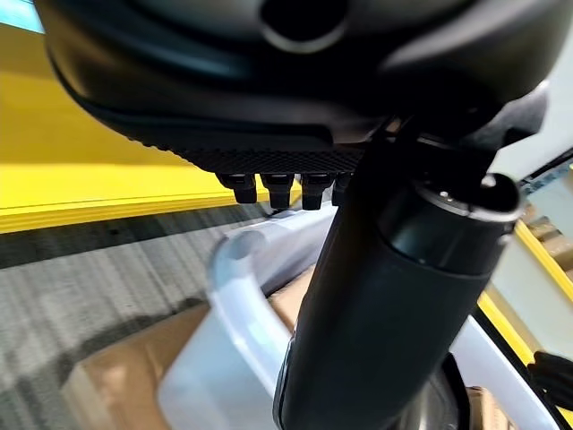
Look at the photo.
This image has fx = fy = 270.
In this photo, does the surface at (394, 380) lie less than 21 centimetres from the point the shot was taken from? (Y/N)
Y
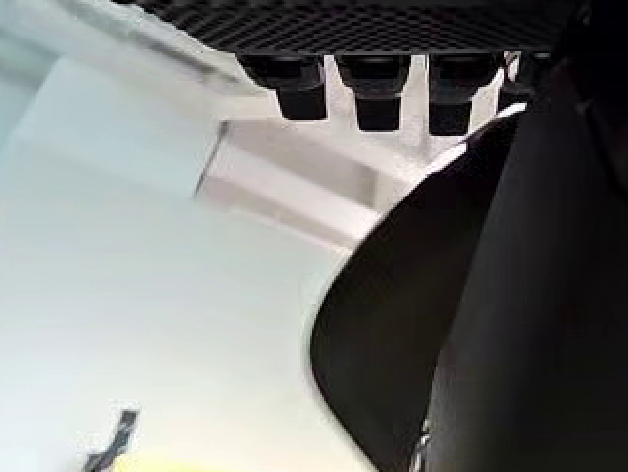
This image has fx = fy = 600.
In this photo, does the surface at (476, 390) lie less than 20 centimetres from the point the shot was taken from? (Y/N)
Y
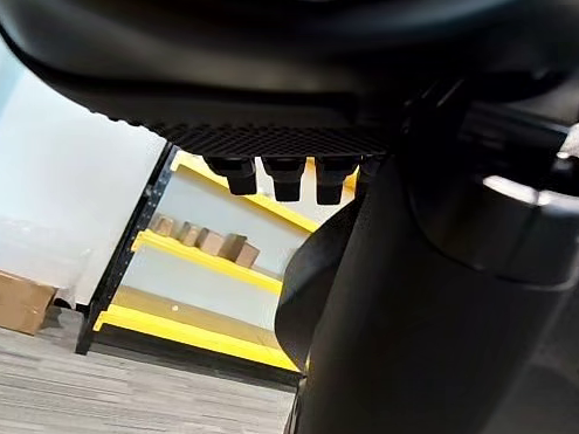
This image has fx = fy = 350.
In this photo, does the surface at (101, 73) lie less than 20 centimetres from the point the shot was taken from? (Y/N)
Y
